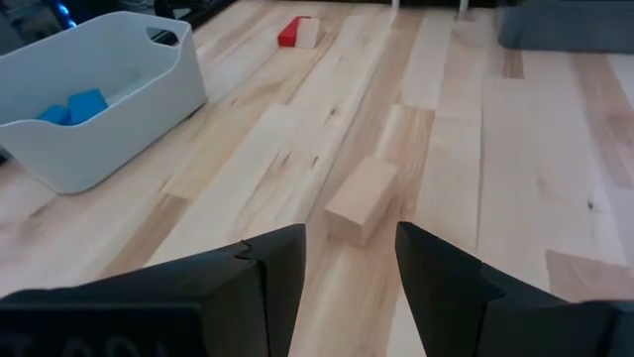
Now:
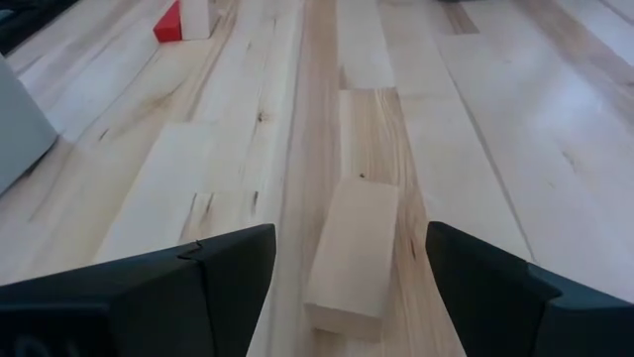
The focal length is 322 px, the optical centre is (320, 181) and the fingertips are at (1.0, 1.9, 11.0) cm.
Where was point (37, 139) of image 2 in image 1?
[198, 97]
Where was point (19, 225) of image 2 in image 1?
[181, 145]
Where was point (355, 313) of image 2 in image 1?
[349, 220]
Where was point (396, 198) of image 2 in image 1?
[395, 173]
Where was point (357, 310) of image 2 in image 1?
[350, 218]
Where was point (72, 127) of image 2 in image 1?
[215, 94]
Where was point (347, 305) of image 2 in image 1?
[346, 214]
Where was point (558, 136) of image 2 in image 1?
[542, 168]
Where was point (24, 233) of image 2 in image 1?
[183, 149]
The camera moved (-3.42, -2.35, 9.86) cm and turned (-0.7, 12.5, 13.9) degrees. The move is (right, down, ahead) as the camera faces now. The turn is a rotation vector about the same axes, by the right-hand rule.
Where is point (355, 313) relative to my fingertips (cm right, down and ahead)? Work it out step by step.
Same point in image 1: (349, 220)
Lens distortion: small
With the camera's turn undone = (349, 220) rotated by (0.7, -12.5, -13.9) degrees = (287, 216)
Disparity in y = 216 − 313 = -97 px
Pixels from centre = 216 − 181 = 35 px
Depth = (focal length × move down − pixels from centre × move ahead) / disparity = (322 × (-2.35) − 35 × 9.86) / (-97) = (-756.7 − 345.1) / (-97) = -1101.8 / (-97) = 11.4 cm
Right of the camera = (x − centre x) × depth / focal length = (355 − 320) × 11.4 / 322 = 1.2 cm
Down from the camera = (y − centre y) × depth / focal length = (313 − 181) × 11.4 / 322 = 4.7 cm
From the fingertips = (right, down, depth) − fingertips = (1.2, 4.7, 11.4) − (1.0, 1.9, 11.0) = (0.2, 2.8, 0.4) cm
Between the fingers? no
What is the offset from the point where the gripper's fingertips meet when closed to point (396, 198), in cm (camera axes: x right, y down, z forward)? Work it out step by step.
Same point in image 1: (395, 173)
Lens distortion: small
With the camera's turn undone = (395, 173) rotated by (0.7, -12.5, -13.9) degrees = (320, 160)
Disparity in x = 320 − 396 = -76 px
Pixels from centre = 320 − 320 = 0 px
Depth = (focal length × move right − pixels from centre × move ahead) / disparity = (322 × (-3.42) − 0 × 9.86) / (-76) = (-1101.24 − 0) / (-76) = -1101.24 / (-76) = 14.5 cm
Right of the camera = (x − centre x) × depth / focal length = (396 − 320) × 14.5 / 322 = 3.4 cm
Down from the camera = (y − centre y) × depth / focal length = (198 − 181) × 14.5 / 322 = 0.8 cm
From the fingertips = (right, down, depth) − fingertips = (3.4, 0.8, 14.5) − (1.0, 1.9, 11.0) = (2.4, -1.1, 3.5) cm
Between the fingers? no
